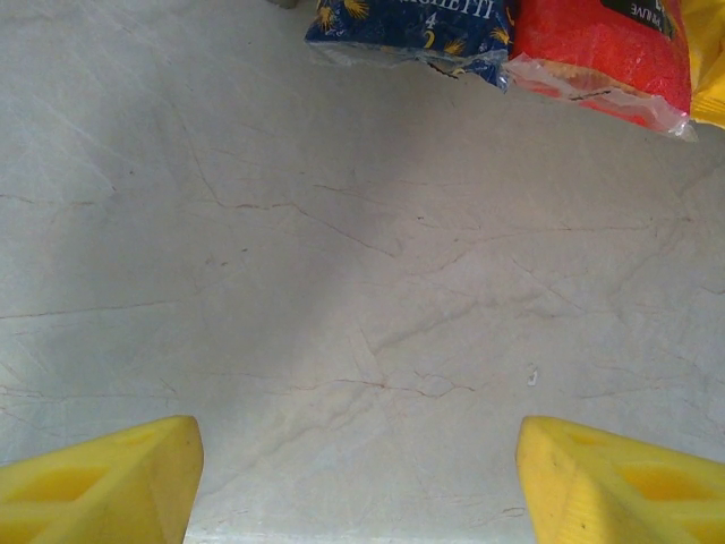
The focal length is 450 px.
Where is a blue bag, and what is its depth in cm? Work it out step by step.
Location: (459, 36)
Edge pixels: (314, 22), (511, 45)
Size in the image = sqrt((511 - 314)^2 + (45 - 22)^2) = 198 px
Actual size: about 7.3 cm
Distance = focal length * actual size / size in the image = 450 * 7.3 / 198 = 16.6 cm
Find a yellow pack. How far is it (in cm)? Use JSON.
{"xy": [706, 84], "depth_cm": 19.6}
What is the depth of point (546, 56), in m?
0.16
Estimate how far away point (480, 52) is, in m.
0.17
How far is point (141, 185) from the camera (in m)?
0.21
